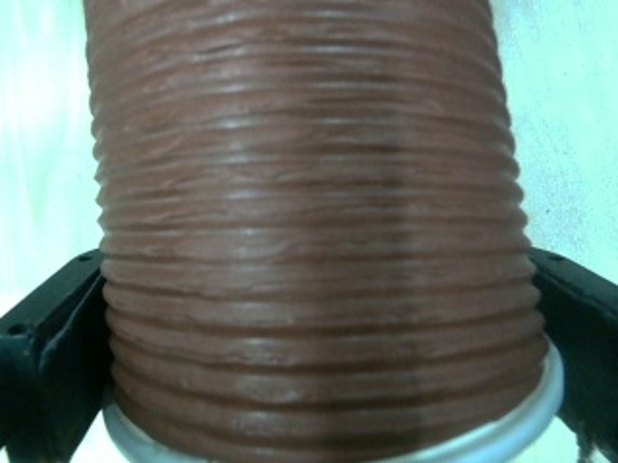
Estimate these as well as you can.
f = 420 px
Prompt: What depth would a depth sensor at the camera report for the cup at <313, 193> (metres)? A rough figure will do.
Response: 0.05 m.

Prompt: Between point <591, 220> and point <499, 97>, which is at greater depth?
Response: Point <591, 220>.

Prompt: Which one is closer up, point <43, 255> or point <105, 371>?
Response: Point <105, 371>.

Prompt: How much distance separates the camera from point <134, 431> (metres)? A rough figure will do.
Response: 0.06 m.

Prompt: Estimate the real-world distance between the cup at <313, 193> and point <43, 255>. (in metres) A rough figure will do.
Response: 0.17 m.

